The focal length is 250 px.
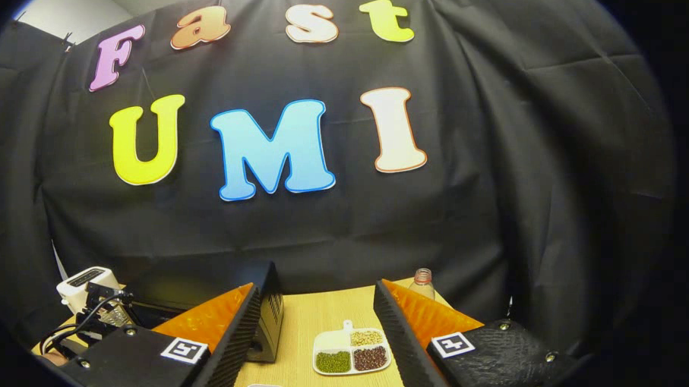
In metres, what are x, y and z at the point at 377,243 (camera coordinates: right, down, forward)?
(0.097, 0.165, 0.686)

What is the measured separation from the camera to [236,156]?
2.075ft

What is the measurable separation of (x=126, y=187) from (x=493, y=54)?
1.31m

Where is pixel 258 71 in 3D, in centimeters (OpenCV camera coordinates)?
(-24.8, -41.9, 61.4)

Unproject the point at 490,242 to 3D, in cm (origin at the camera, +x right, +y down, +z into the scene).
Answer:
(50.5, 19.1, 71.1)

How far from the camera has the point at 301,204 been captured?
66.2cm

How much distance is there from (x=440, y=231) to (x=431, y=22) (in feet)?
2.94

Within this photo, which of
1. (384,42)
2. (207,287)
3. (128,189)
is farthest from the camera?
(384,42)

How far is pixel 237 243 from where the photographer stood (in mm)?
643

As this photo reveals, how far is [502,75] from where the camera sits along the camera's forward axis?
0.58 meters

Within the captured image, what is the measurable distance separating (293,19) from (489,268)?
3.806 feet

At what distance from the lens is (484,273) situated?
26.74 inches

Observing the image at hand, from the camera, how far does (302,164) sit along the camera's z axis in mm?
659

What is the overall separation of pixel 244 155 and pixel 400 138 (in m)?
0.46

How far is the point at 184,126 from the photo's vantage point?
581mm

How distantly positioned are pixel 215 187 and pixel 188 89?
361 millimetres

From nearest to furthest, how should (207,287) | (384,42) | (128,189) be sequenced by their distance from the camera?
1. (207,287)
2. (128,189)
3. (384,42)

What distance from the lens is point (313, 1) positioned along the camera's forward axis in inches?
24.68

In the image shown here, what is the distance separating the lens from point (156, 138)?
1.828 ft

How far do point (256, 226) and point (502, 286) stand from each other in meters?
0.86

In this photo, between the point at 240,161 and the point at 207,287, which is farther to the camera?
the point at 240,161
